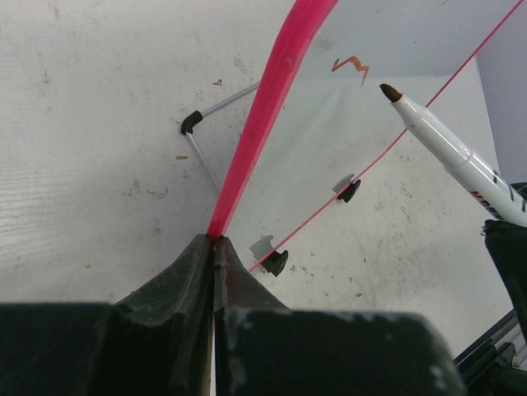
required lateral move for the marker	Right
